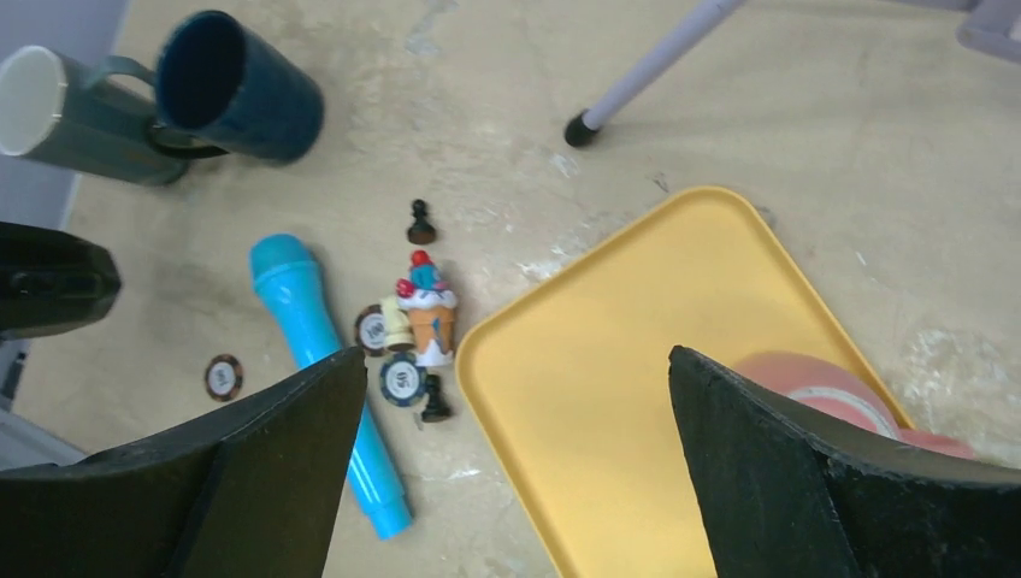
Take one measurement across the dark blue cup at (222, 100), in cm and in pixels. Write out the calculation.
True size ~ 12.4 cm
Edges: (153, 145), (287, 60)
Size in the image = sqrt((287 - 153)**2 + (145 - 60)**2) = 159 px
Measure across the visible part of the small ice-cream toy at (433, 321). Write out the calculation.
True size ~ 7.8 cm
Edges: (413, 254), (446, 363)
Size in the image = sqrt((446 - 413)**2 + (363 - 254)**2) = 114 px
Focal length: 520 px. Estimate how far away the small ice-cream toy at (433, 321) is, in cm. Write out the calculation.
Depth = focal length * true size / size in the image = 520 * 7.8 / 114 = 35.6 cm
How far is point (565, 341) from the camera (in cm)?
35.0
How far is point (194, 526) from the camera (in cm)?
7.1
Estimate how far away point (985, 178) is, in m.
0.289
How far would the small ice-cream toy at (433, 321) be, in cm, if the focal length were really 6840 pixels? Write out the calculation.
Depth = focal length * true size / size in the image = 6840 * 7.8 / 114 = 468.0 cm
